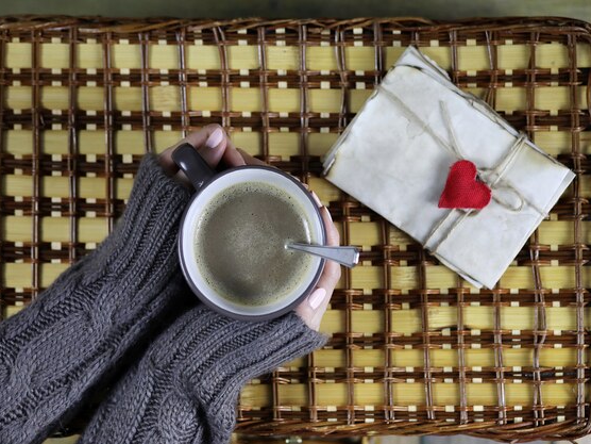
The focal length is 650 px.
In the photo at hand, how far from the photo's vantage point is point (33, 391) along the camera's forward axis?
638 millimetres

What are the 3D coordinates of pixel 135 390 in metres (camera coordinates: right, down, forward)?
(-0.16, 0.17, 0.64)

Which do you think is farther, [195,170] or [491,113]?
[491,113]

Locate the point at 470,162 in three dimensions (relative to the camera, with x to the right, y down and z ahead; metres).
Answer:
(0.18, -0.06, 0.66)

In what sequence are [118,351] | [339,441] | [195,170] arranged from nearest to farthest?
1. [195,170]
2. [118,351]
3. [339,441]

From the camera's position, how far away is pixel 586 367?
71cm

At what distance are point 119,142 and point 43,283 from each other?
0.18 metres

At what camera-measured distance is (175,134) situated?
71 cm

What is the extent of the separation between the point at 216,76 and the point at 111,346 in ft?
1.00

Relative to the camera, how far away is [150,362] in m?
0.64

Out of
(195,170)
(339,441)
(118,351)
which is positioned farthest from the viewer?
(339,441)

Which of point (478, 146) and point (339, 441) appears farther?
point (339, 441)

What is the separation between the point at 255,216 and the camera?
1.86ft

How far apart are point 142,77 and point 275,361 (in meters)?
0.34

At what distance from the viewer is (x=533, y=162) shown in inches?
26.3

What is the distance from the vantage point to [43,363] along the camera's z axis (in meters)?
0.64

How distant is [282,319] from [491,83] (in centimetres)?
35

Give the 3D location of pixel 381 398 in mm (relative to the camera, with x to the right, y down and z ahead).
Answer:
(94, 193, 707)

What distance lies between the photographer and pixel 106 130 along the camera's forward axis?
2.31ft

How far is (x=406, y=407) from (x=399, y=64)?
370 mm

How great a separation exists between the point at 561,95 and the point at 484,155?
122 mm

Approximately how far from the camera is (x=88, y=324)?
0.64 metres

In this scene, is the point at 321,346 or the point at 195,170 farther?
the point at 321,346
